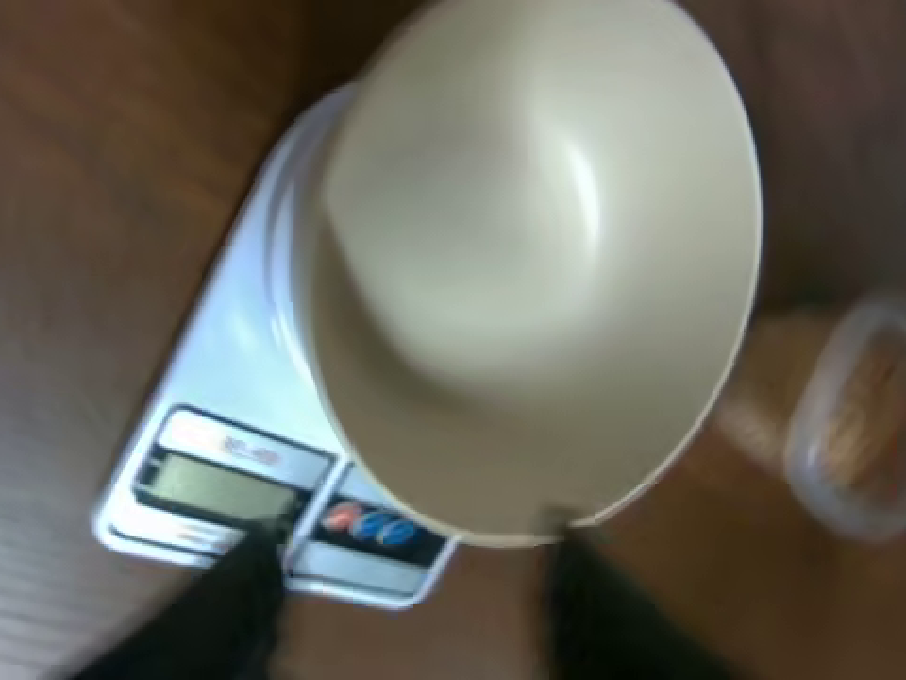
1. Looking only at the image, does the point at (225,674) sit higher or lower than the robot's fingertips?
lower
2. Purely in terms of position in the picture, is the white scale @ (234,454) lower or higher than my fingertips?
higher
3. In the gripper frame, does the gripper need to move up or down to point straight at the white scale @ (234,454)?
down
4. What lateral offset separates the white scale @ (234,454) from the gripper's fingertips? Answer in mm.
68 left
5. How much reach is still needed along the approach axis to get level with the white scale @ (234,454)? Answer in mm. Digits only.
115
